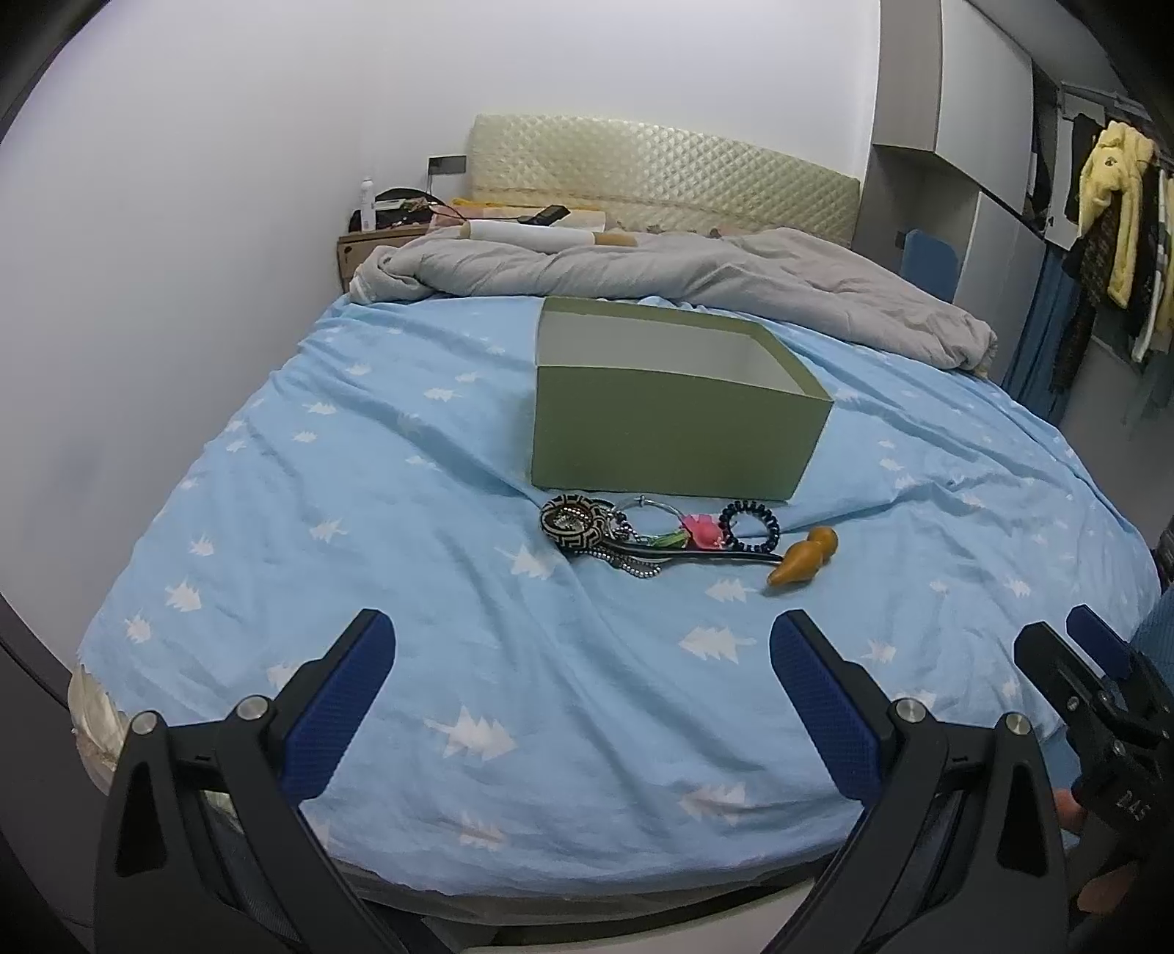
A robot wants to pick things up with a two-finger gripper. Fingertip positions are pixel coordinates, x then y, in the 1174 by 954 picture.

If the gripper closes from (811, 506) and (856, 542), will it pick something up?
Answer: No

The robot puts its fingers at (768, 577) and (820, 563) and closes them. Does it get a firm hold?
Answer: No

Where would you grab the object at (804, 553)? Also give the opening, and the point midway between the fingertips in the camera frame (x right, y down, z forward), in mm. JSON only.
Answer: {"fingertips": [[776, 547], [824, 586]], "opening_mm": 49, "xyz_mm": [166, 63, 308]}

